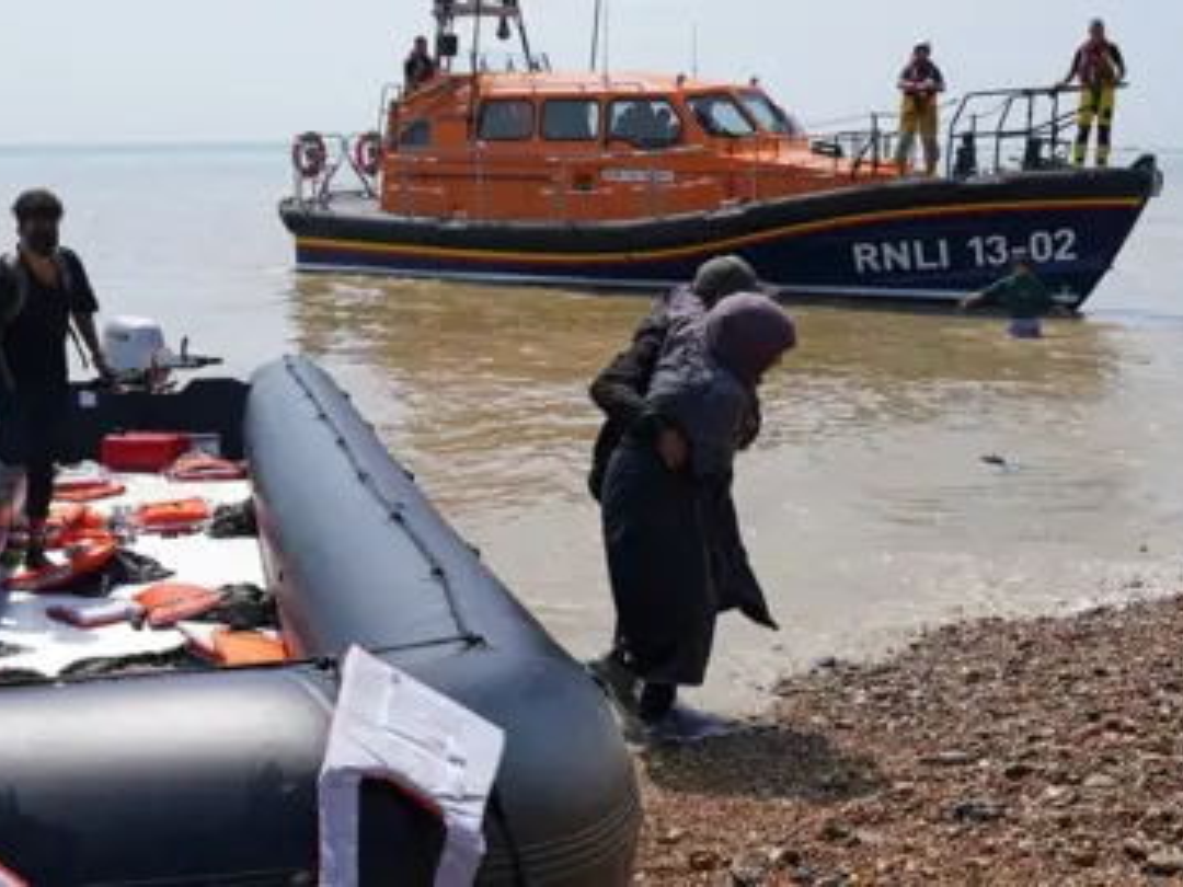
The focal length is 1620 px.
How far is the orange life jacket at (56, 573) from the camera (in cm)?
434.8
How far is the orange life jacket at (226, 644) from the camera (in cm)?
370.1
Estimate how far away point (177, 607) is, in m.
4.117
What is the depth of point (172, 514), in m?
5.000
